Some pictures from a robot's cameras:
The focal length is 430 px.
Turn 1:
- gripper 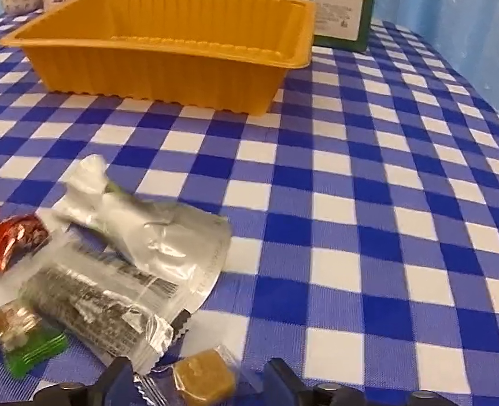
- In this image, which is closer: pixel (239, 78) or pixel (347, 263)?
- Pixel (347, 263).
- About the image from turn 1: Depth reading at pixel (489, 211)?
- Around 0.296 m.
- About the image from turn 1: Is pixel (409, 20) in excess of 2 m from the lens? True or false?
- False.
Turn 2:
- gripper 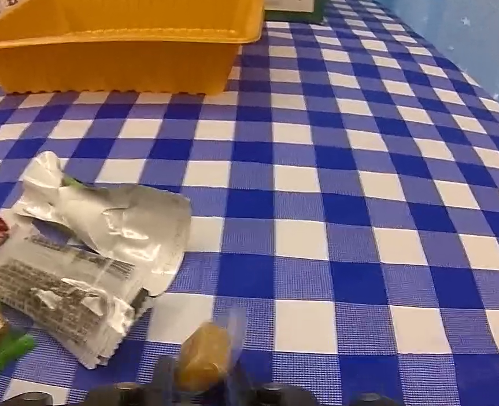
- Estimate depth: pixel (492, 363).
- Around 0.175 m.
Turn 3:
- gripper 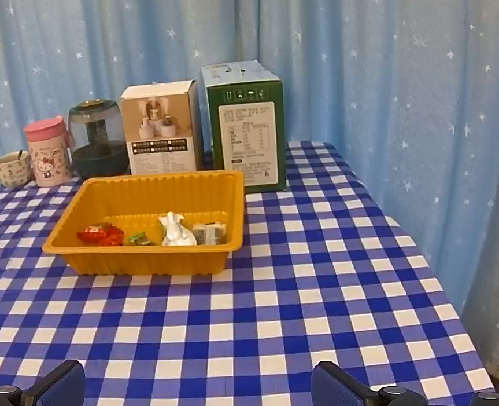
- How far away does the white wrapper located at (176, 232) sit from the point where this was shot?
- Around 0.628 m.
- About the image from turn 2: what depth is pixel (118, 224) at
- Around 0.210 m.
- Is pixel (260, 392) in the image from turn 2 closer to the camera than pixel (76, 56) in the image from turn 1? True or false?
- True.
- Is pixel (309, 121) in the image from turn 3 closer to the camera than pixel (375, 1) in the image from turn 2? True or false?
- False.
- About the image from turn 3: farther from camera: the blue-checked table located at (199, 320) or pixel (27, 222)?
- Pixel (27, 222).
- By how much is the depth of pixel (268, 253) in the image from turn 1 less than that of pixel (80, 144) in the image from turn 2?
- 0.060 m.
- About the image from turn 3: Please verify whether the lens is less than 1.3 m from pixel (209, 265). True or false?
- True.
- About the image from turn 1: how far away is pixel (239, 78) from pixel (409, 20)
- Around 0.621 m.
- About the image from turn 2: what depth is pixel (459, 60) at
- Around 0.800 m.
